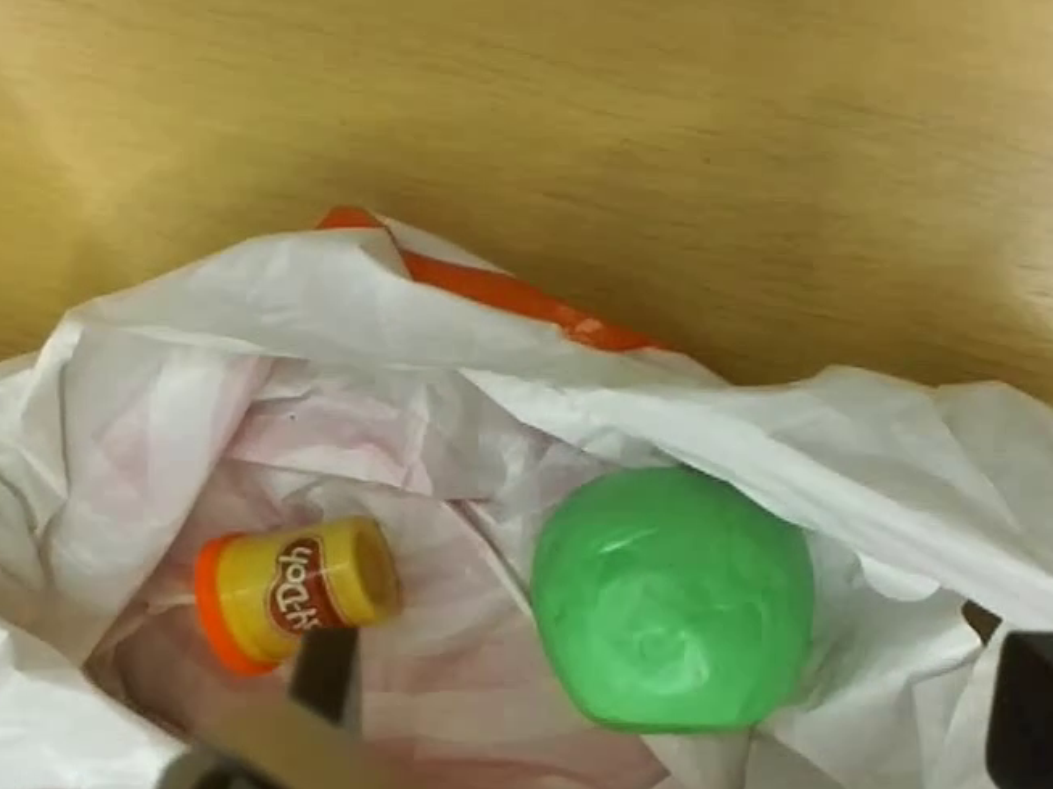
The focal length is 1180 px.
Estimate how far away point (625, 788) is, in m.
0.419
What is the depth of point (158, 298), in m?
0.335
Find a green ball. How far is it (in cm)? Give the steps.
Pixel: (670, 569)
Edges: (534, 607), (812, 593)
Size in pixels = sqrt((812 - 534)^2 + (607 - 593)^2) = 278 px
Physical size ≈ 7.4 cm
Depth = focal length * physical size / size in pixels = 1180 * 7.4 / 278 = 31.4 cm
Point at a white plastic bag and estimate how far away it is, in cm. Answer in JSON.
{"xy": [284, 388], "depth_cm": 38.2}
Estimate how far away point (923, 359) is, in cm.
33.1
